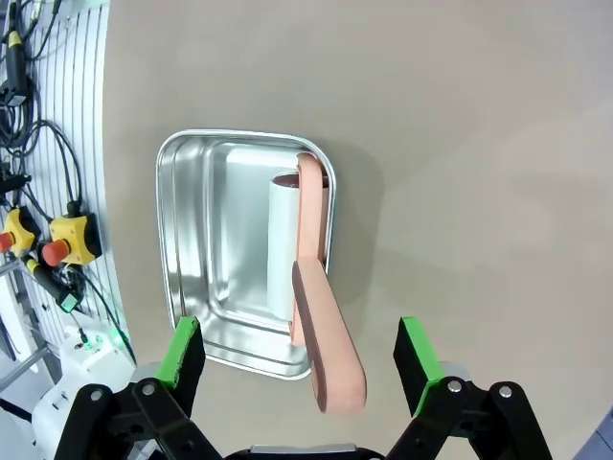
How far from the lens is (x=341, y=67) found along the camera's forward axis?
22.8 cm

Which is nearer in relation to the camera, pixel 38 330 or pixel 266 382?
pixel 266 382

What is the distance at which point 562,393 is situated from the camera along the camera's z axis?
0.261m

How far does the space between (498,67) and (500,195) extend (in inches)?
3.66

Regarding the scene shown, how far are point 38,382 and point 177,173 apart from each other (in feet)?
3.722

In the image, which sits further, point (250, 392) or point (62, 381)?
point (62, 381)

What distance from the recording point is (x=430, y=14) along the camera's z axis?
0.199m

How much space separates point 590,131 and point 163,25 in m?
0.358

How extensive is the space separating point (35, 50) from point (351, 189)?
66.8 centimetres

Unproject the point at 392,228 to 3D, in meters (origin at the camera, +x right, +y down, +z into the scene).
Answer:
(0.063, -0.006, 0.257)

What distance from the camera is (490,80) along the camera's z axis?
0.667ft

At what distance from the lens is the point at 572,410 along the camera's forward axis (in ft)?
0.864

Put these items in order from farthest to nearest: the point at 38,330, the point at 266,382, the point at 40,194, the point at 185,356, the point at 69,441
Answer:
1. the point at 38,330
2. the point at 40,194
3. the point at 266,382
4. the point at 185,356
5. the point at 69,441

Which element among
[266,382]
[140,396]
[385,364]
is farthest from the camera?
[266,382]

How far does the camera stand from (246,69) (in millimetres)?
244

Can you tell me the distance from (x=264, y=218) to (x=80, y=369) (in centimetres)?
54.7

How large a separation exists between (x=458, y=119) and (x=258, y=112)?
148 millimetres

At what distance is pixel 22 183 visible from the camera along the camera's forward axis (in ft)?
1.588

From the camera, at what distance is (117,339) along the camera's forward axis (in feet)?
1.979

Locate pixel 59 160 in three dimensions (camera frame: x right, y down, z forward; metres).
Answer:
(-0.448, -0.136, 0.507)

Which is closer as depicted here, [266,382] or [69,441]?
[69,441]

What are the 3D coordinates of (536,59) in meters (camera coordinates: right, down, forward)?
(0.164, -0.126, 0.188)

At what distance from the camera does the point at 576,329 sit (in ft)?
0.784
